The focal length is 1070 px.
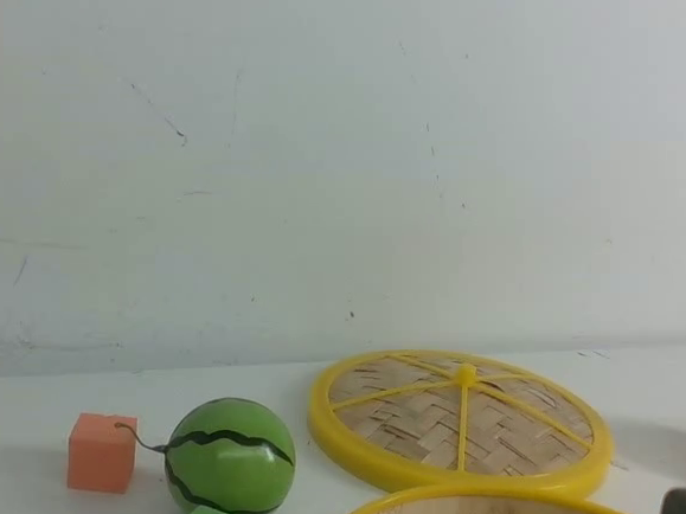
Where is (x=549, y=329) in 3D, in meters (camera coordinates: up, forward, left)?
(-0.065, 0.960, -0.184)

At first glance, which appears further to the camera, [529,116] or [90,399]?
[529,116]

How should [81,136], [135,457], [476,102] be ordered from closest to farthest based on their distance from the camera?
[135,457] < [81,136] < [476,102]

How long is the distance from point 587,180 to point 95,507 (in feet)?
1.647

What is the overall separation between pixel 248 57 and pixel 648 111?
1.154 ft

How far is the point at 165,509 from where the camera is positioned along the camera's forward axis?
0.637 metres

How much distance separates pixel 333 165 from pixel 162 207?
136 millimetres

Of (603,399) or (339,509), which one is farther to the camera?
(603,399)

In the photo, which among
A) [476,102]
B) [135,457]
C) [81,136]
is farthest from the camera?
[476,102]

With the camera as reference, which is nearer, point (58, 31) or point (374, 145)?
point (58, 31)

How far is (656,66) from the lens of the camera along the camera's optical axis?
0.893m

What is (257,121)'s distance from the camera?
793mm

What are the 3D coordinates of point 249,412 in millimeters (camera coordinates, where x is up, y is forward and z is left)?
(-90, 611, 54)

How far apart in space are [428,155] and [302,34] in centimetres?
14.6

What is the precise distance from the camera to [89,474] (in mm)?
641

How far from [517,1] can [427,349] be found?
0.973ft

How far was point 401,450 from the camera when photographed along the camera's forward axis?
27.65 inches

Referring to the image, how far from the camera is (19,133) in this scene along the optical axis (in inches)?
28.97

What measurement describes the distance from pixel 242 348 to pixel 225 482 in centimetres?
27.6

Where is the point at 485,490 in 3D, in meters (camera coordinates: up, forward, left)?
(-0.128, 0.581, -0.077)

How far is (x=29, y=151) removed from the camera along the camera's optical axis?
743mm

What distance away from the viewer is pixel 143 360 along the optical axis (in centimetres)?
83.0

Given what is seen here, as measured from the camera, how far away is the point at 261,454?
0.594m
